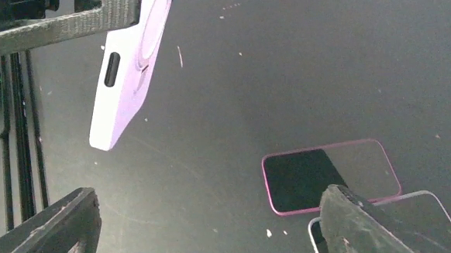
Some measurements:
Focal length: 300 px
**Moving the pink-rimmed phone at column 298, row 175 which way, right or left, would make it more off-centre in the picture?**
Right

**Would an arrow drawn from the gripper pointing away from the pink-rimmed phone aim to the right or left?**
Left

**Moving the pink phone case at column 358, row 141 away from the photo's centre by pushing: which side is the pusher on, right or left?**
Left

